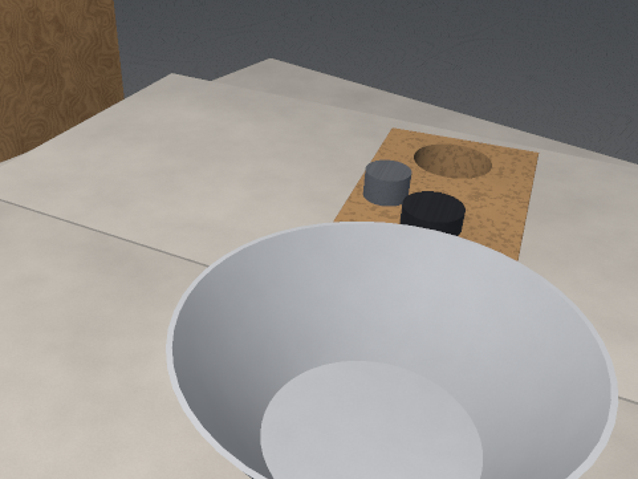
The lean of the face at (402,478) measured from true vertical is 90 deg.
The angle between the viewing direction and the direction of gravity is 57 deg.
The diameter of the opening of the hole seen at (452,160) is 1.9 inches.
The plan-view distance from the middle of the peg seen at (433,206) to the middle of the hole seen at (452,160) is 3.2 inches.
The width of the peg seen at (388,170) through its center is 1.0 inches.
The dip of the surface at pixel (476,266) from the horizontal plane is 60 deg.
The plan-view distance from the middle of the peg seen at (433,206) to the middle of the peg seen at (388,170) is 1.4 inches.
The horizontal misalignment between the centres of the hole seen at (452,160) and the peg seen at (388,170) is 2.5 inches.
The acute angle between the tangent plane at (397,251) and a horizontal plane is 60 deg.
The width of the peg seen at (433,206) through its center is 1.3 inches.
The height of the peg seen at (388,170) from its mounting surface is 0.6 inches.
